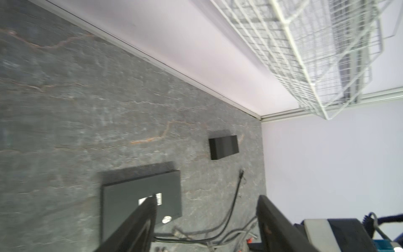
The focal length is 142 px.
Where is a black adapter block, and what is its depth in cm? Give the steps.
Location: (223, 147)
Opposite edges: (222, 136), (225, 156)
Apparent span = √((225 - 222)² + (156 - 136)²) = 20 px
Physical span ≈ 6.6 cm
Depth = focal length · physical span / apparent span = 142 · 6.6 / 20 = 46.9 cm
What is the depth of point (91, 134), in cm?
25.8
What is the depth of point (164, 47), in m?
0.360
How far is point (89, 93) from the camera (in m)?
0.266
